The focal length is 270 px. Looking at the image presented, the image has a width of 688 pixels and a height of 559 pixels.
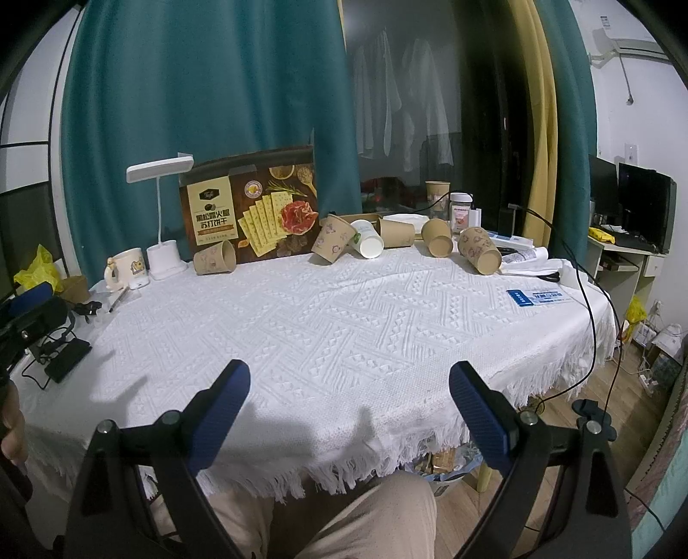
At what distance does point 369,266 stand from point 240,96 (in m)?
0.575

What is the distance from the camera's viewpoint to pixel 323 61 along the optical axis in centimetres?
48.6

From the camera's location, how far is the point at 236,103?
0.532 m

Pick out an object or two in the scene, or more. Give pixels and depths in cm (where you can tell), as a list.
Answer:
- black cable (580, 282)
- cracker box (253, 215): 57.4 cm
- leaning cup (332, 239): 52.9 cm
- blue card (538, 296): 36.1 cm
- white desk lamp (161, 253): 56.8 cm
- white-clothed table (344, 318): 36.6 cm

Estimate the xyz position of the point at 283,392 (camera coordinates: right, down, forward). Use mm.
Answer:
(-65, 105, 247)

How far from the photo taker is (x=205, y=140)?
0.553 metres

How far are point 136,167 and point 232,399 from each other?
54.0cm

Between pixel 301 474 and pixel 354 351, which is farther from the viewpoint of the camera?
pixel 354 351

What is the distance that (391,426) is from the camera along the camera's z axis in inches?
8.53

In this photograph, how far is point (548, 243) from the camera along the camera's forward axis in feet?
2.874

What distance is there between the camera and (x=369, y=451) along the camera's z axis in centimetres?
21.9

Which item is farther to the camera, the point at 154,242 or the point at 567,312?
the point at 154,242

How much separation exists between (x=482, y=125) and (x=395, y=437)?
135.0 centimetres

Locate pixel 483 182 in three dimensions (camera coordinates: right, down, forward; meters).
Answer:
(0.669, -0.520, 1.100)

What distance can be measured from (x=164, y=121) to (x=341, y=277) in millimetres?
659

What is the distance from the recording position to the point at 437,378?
9.82 inches

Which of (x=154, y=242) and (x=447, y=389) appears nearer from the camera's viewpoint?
(x=447, y=389)

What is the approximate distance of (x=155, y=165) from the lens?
387mm
